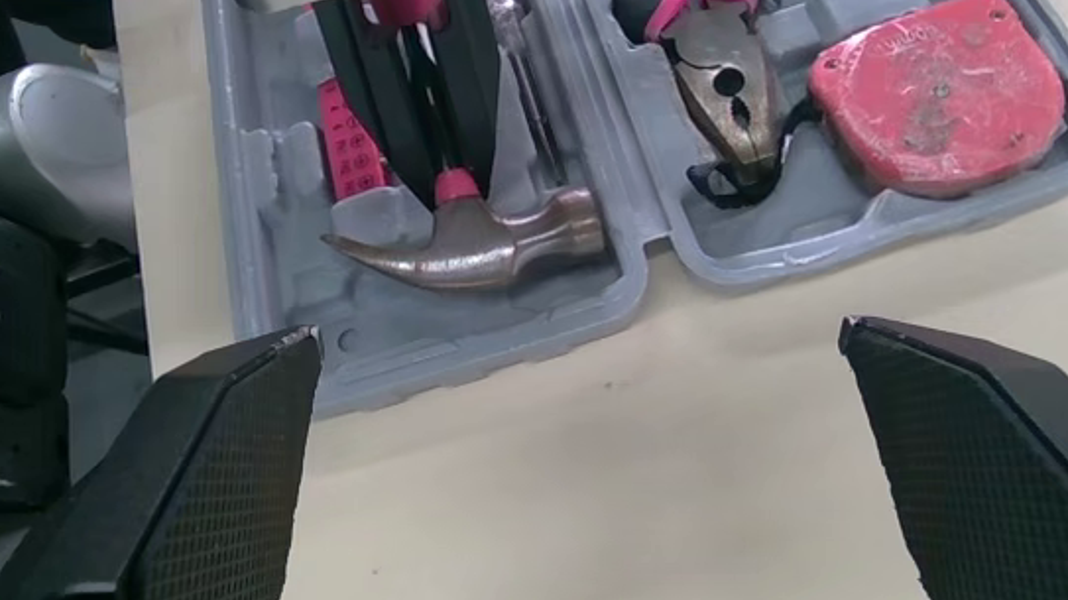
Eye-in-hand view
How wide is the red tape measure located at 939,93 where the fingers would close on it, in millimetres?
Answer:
57
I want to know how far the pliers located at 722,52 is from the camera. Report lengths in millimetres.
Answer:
229
